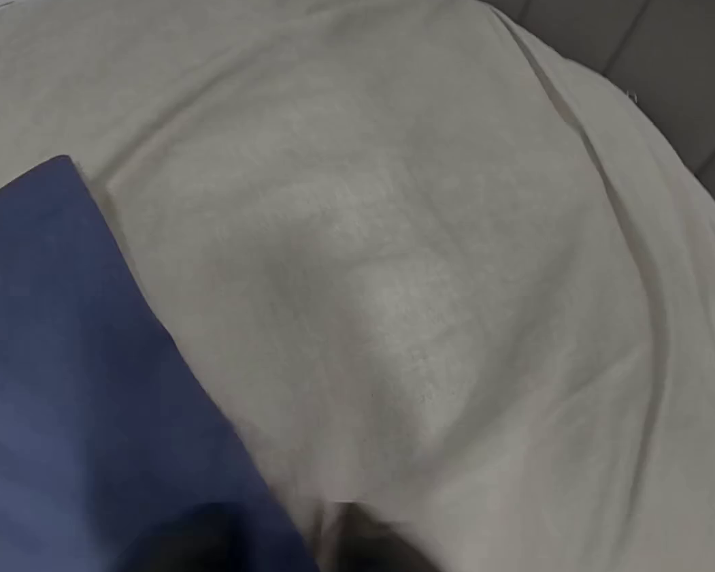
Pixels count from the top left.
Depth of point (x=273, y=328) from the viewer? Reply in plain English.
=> Roughly 12.8 centimeters.
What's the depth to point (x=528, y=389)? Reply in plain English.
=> Roughly 14.1 centimeters.
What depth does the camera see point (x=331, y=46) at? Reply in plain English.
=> About 25.2 centimeters from the camera.
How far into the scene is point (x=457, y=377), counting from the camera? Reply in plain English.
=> Looks like 13.5 centimeters.
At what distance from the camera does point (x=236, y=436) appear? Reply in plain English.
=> Its depth is about 10.6 centimeters.
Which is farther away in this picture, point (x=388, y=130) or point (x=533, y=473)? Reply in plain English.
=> Point (x=388, y=130).
